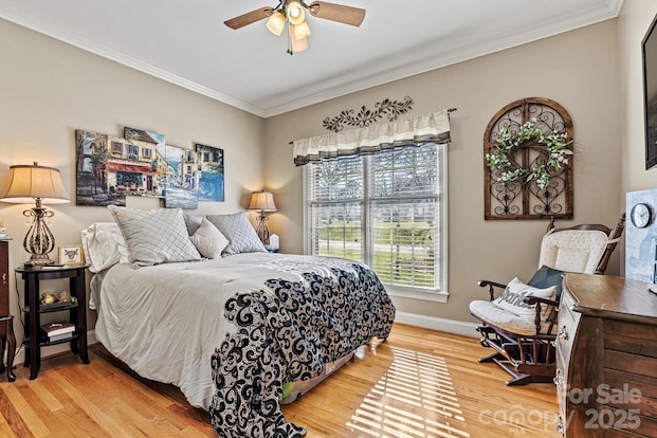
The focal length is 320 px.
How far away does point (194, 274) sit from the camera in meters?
2.02

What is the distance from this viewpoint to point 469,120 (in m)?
3.08

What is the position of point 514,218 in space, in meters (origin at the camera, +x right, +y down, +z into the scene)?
(1.67, 0.00, 2.84)

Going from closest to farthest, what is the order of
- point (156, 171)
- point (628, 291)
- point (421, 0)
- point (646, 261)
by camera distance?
point (628, 291) → point (646, 261) → point (421, 0) → point (156, 171)

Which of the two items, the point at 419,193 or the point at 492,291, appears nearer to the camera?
the point at 492,291

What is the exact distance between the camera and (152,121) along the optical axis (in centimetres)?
339

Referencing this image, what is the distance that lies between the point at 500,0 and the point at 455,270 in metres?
2.31

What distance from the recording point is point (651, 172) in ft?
5.87

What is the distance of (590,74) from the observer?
256 centimetres

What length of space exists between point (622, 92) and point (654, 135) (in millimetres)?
1069

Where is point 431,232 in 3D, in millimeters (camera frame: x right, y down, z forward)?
(1073, 140, 3312)

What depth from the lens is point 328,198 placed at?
409 centimetres

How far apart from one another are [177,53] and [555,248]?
12.6 feet

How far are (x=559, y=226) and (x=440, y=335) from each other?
1433mm

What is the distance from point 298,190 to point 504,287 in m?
2.71

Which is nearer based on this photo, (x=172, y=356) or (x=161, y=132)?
(x=172, y=356)

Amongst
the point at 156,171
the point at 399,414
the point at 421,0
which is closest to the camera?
the point at 399,414

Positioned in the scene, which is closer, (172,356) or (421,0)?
(172,356)

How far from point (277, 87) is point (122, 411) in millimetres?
3550

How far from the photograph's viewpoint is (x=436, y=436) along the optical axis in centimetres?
163

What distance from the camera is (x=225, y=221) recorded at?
3466 mm

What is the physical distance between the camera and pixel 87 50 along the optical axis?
2.88 meters

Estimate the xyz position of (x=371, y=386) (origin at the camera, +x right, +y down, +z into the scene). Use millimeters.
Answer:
(293, 1138, 2138)
